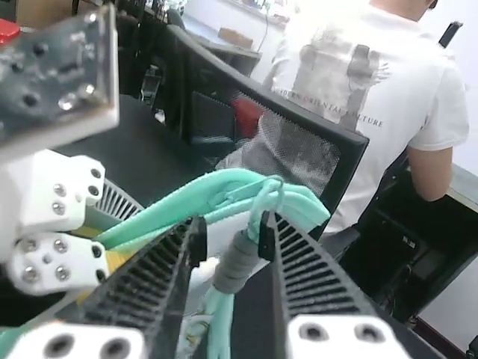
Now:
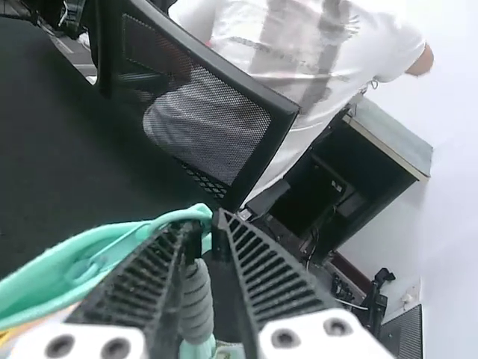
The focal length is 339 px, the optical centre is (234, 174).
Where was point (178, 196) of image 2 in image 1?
hidden
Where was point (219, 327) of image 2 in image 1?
hidden
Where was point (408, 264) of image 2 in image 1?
out of view
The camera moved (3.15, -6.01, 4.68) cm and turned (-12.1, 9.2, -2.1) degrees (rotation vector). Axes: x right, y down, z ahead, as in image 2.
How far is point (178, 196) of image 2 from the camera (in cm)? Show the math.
Match in image 1: hidden, so can't triangulate
Estimated depth ≈ 50.5 cm
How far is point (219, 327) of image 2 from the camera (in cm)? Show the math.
Match in image 1: hidden, so can't triangulate
Estimated depth ≈ 39.6 cm
